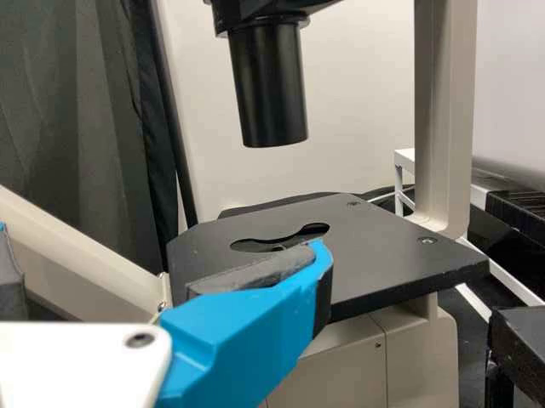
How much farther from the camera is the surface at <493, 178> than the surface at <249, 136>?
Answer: 22.1 cm.
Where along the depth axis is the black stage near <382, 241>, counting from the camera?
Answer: 26.7 cm.
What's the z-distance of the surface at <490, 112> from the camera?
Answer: 40.1 cm.
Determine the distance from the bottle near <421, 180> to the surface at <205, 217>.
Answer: I don't see any bottle in this image.
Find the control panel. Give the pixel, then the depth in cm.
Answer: This image doesn't seem to have a control panel in it.
